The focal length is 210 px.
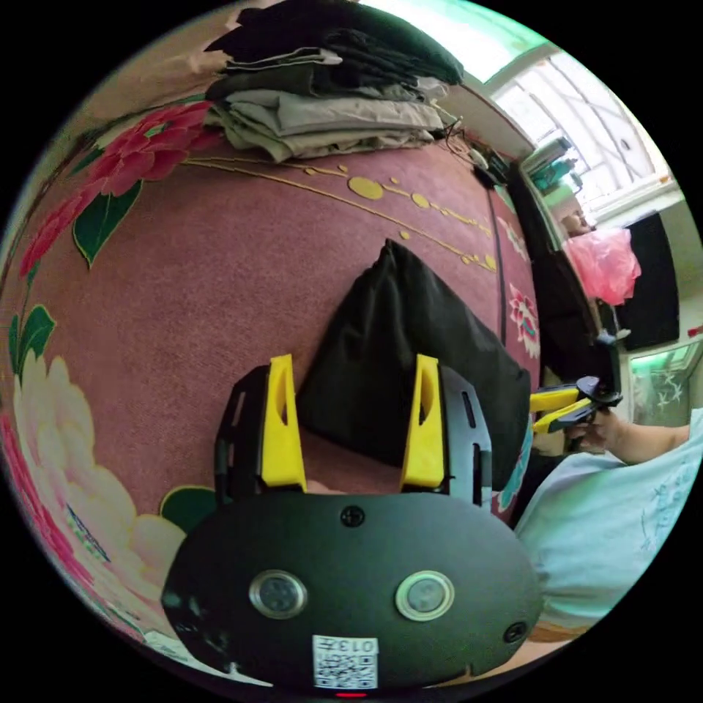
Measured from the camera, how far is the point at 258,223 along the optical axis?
18.1cm

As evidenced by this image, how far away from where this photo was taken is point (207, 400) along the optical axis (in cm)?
14.5

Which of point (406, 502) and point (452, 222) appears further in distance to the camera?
point (452, 222)

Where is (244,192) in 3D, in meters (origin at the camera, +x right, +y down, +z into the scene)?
(-0.133, -0.197, 0.180)

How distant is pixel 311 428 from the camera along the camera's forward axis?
15.9 centimetres

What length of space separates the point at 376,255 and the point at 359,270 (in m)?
0.033

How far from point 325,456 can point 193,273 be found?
0.213m

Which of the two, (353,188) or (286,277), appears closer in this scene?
(286,277)

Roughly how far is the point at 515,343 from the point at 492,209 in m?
0.361

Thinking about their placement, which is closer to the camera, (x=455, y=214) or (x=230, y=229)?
(x=230, y=229)

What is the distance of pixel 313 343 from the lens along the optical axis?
0.601ft

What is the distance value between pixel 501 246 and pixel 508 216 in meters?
0.231

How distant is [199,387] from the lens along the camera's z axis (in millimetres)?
144

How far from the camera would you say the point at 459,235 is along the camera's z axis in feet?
0.940

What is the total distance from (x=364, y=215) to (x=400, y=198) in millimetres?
89

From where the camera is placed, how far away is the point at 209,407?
145mm

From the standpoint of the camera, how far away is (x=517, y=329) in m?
0.310

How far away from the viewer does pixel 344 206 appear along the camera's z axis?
21.9 cm

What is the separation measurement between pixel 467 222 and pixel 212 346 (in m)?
0.441

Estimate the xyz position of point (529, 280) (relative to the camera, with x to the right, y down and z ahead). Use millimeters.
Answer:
(432, -188, 384)

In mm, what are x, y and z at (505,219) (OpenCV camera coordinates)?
(416, -379, 403)

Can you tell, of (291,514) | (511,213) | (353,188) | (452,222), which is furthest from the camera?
(511,213)

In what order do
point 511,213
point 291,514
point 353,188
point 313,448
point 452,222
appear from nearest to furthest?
point 291,514
point 313,448
point 353,188
point 452,222
point 511,213
